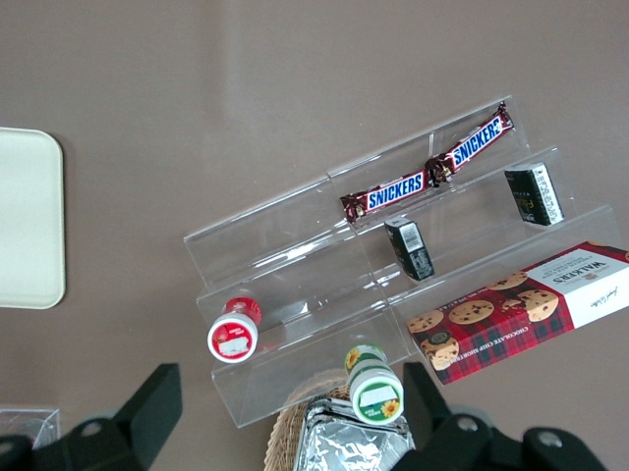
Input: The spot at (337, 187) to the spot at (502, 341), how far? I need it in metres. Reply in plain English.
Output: The spot at (337, 187) and the spot at (502, 341) are 0.305 metres apart.
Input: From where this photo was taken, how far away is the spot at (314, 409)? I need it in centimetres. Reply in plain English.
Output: The camera is separated from the spot at (314, 409) by 52.3 centimetres.
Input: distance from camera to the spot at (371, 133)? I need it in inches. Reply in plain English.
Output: The depth of the spot at (371, 133) is 22.6 inches.
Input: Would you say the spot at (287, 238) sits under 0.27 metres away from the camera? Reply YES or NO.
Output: NO
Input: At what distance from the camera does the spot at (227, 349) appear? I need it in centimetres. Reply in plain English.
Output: From the lens, the spot at (227, 349) is about 39.2 centimetres away.
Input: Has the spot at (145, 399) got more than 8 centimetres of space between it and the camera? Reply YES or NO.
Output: YES
